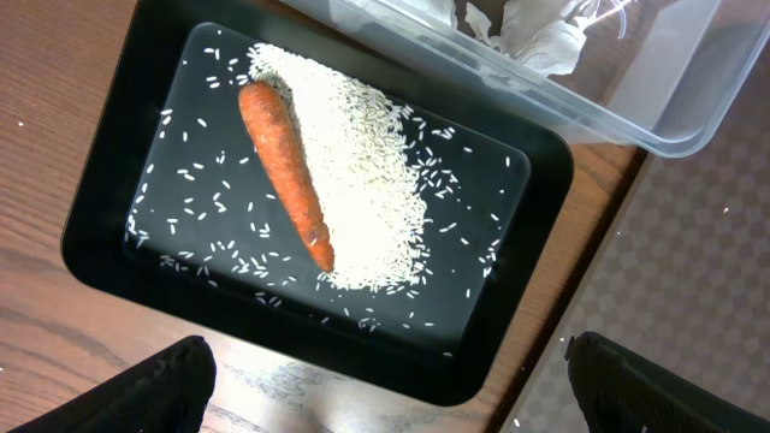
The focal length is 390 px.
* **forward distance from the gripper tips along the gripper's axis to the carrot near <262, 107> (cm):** 17.0
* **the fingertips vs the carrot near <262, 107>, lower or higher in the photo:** lower
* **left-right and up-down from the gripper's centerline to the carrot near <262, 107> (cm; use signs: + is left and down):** (7.5, -2.8)
